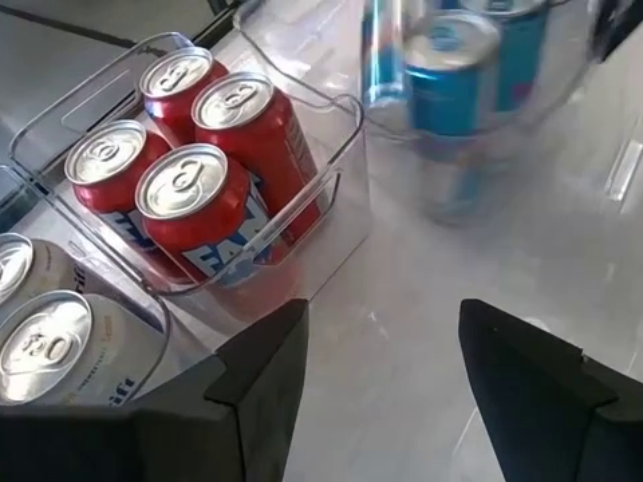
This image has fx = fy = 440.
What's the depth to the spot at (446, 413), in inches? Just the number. 10.1
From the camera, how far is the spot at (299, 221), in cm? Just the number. 28.6
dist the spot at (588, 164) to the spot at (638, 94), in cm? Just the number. 9.2
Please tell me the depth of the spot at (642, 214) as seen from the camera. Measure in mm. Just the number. 291
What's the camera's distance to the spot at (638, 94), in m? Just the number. 0.350
